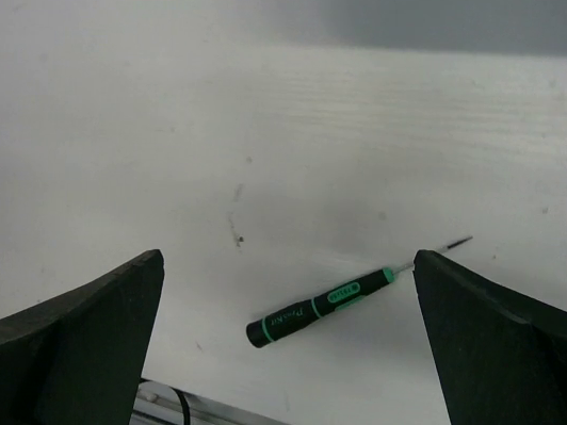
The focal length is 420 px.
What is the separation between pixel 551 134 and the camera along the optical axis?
0.717 feet

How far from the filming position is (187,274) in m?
0.30

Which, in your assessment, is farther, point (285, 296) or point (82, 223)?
point (82, 223)

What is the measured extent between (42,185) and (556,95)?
0.36m

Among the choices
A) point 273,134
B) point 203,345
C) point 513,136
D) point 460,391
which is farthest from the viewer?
point 203,345

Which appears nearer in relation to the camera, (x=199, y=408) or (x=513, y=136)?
(x=513, y=136)

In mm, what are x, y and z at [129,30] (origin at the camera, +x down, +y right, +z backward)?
(-133, -112, -301)

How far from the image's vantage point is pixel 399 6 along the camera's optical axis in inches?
9.43

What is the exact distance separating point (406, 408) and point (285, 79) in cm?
21.6

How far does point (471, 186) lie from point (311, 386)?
159mm

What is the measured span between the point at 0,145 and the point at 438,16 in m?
0.35

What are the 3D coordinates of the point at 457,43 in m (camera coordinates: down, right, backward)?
(-0.096, 0.098, -0.231)

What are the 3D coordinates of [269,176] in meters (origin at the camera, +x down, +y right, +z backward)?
(-0.024, -0.009, -0.272)

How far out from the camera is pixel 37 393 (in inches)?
3.11

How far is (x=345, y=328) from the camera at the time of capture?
0.859 ft

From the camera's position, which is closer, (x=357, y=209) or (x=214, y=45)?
(x=357, y=209)

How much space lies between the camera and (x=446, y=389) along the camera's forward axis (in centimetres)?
12.3

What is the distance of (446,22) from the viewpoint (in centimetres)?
23.2

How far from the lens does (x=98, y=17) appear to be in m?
0.31

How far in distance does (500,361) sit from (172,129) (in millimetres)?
256

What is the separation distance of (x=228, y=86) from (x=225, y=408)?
221 mm

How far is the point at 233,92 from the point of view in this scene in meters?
0.28

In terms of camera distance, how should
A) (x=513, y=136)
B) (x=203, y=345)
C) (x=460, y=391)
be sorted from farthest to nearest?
1. (x=203, y=345)
2. (x=513, y=136)
3. (x=460, y=391)
